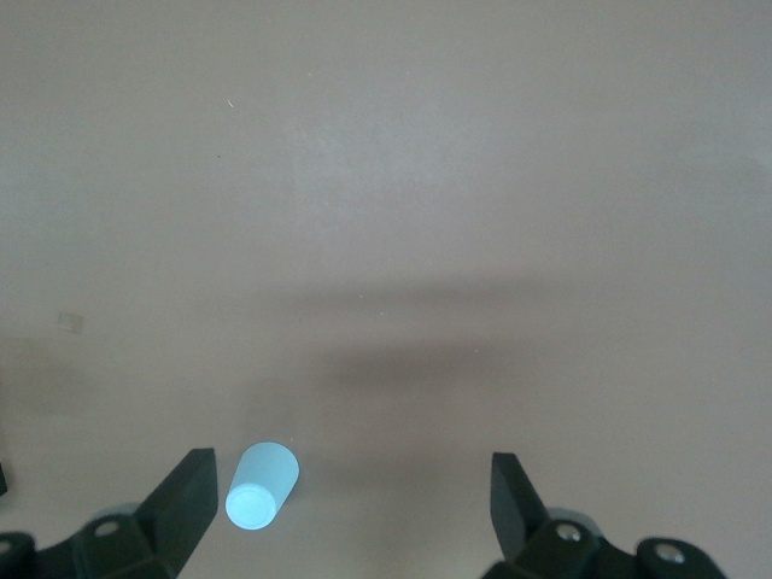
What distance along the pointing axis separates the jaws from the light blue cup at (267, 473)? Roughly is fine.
14 in
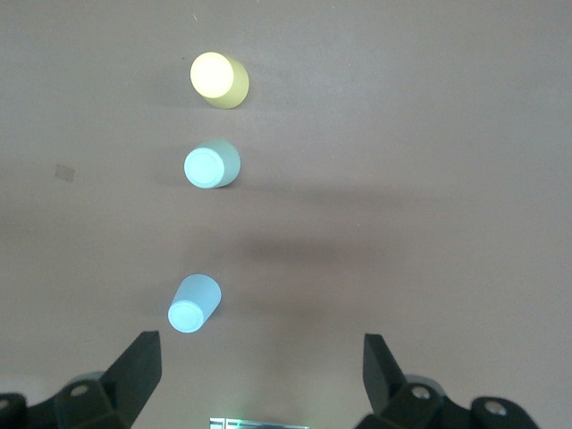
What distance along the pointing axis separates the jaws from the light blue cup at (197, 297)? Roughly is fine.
14 in
